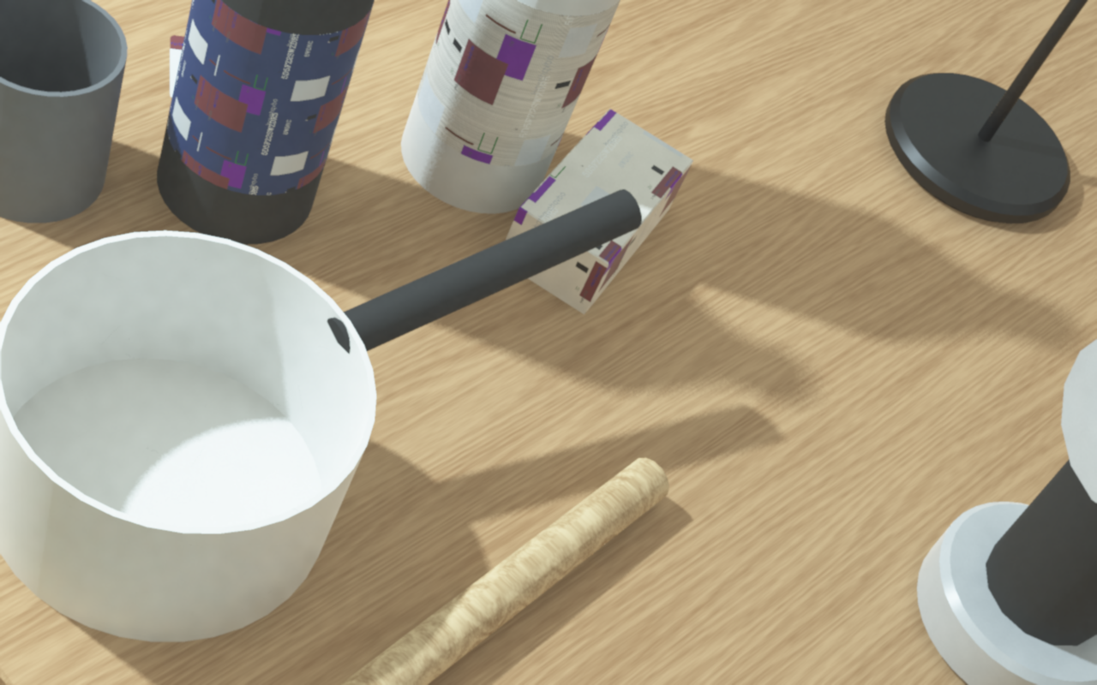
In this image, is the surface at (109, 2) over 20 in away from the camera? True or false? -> True
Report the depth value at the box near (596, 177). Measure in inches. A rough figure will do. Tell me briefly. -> I'd estimate 42 in.
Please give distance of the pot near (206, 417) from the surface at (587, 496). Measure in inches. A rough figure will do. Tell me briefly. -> Just about 8 in.
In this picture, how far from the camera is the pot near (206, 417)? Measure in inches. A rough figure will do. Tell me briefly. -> I'd estimate 37 in.
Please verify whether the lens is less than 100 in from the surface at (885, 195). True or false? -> True
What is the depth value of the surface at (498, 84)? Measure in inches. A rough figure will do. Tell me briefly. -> The camera is 40 in from the surface at (498, 84).
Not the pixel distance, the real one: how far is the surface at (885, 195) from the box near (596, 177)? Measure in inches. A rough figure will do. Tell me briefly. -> Roughly 9 in.
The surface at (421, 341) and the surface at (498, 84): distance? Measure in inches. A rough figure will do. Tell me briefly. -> 6 in or so.
